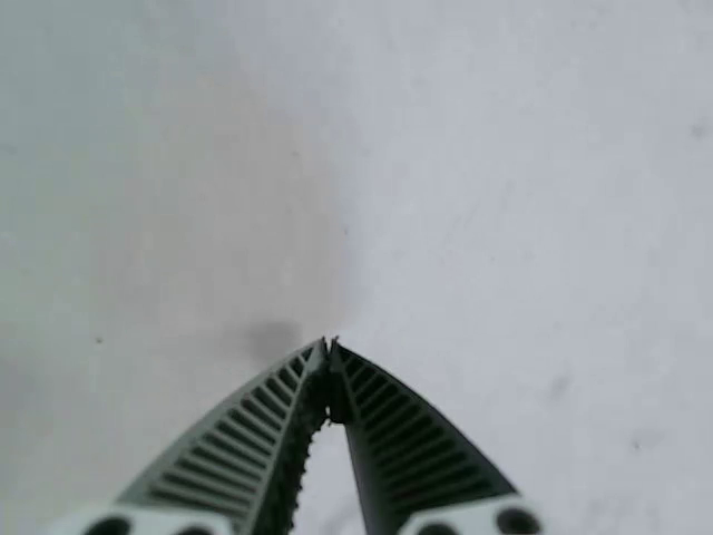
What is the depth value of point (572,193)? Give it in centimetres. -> Approximately 13.0 centimetres.
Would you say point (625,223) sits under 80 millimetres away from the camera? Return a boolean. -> false
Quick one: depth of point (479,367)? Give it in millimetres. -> Looks like 134 millimetres.
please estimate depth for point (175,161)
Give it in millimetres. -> It's 119 millimetres away.
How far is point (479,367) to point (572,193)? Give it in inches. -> It's about 2.0 inches.
